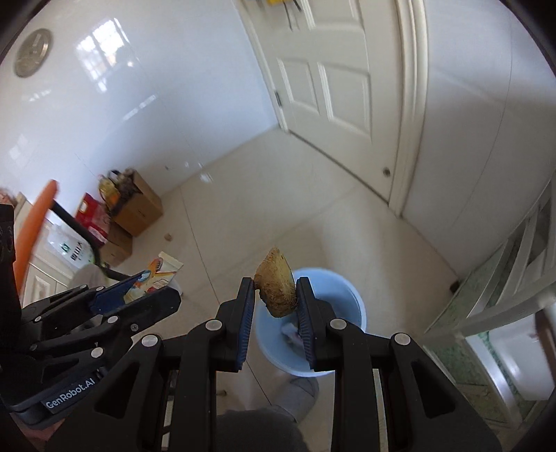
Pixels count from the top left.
Looking at this photo, what's the depth of point (341, 282) in centimetres? Roughly is fine. Format: JSON

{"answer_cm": 45}

camera to point (378, 306) distance pls
In centimetres, please. Roughly is fine. Format: JSON

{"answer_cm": 63}

Please verify whether the lens is less than 38 centimeters from point (398, 185). Format: JSON

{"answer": false}

Let me know how far beyond point (118, 171) point (232, 129) sits along the viewing direction. In centimetres, please. Roughly is fine. Format: JSON

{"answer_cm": 24}

Find the depth of point (419, 292). In centimetres, please. Roughly is fine. Format: JSON

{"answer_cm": 60}

Please determine how far apart point (118, 171) and point (232, 129) are. In centimetres, please. Roughly is fine. Format: JSON

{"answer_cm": 78}

Depth reading at point (285, 114) in centimetres? Roughly is fine. Format: JSON

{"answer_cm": 120}

